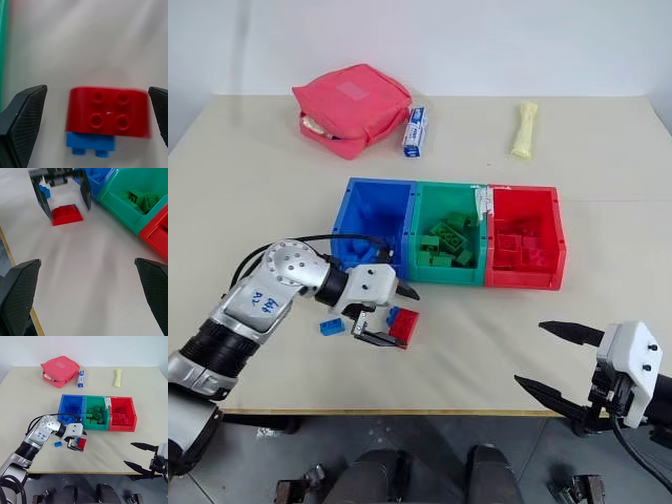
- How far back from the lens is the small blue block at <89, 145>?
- 9.9 cm
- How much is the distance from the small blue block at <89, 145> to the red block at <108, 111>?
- 2.5 cm
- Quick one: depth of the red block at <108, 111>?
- 9.8 cm
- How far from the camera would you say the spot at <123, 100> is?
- 10.0 cm
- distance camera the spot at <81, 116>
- 10.1 cm
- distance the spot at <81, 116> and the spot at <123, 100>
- 3.0 cm
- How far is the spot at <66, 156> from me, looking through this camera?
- 10.7 cm
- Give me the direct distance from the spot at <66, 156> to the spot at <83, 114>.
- 3.3 cm
